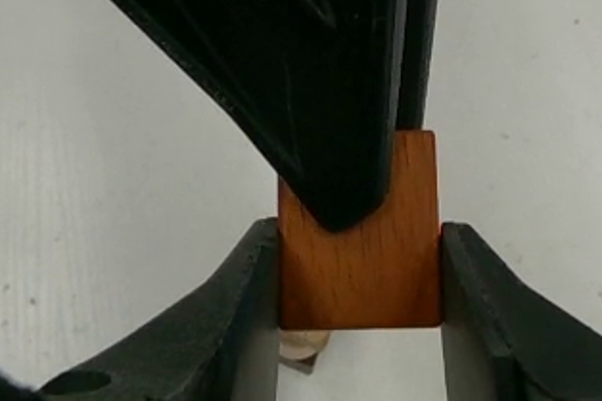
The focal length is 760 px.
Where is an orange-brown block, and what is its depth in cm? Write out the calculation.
Position in the image: (370, 275)
Edges: (280, 232), (440, 228)
Apparent size = sqrt((440 - 280)**2 + (232 - 228)**2) = 160 px
Physical size ~ 3.0 cm
Depth = focal length * physical size / apparent size = 760 * 3.0 / 160 = 14.2 cm
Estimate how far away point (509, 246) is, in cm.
42.0
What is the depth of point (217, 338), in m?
0.087
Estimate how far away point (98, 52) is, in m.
0.447
